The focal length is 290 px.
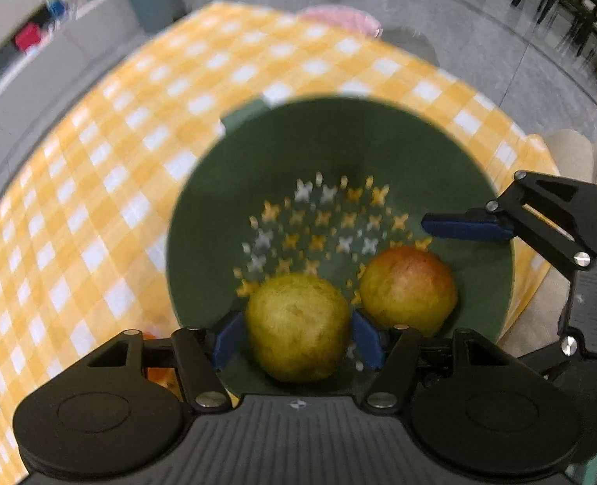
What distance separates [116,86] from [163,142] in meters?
0.177

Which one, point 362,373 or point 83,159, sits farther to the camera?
point 83,159

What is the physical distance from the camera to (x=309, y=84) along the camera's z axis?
0.279 m

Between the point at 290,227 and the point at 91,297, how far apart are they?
200 millimetres

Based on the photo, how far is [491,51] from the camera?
904 millimetres

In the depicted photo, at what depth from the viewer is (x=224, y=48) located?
312 mm

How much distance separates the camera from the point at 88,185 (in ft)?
0.854

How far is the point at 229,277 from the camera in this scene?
198mm

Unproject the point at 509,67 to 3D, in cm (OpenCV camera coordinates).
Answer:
(94.2, -78.8, 86.8)

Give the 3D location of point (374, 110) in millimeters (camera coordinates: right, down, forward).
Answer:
(51, -88, 177)

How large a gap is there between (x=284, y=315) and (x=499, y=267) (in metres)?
0.125

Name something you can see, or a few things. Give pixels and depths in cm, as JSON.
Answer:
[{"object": "green colander bowl", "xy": [374, 140], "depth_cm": 19.7}, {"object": "yellow-green fruit", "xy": [298, 327], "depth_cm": 12.4}, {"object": "red-and-yellow fruit", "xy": [409, 289], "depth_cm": 15.6}]

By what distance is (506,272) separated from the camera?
13.5 cm

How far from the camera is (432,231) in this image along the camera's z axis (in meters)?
0.170

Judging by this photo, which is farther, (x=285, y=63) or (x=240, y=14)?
(x=240, y=14)

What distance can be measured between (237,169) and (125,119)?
221mm

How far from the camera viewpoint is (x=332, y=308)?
5.16 inches

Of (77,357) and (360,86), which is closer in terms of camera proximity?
(77,357)
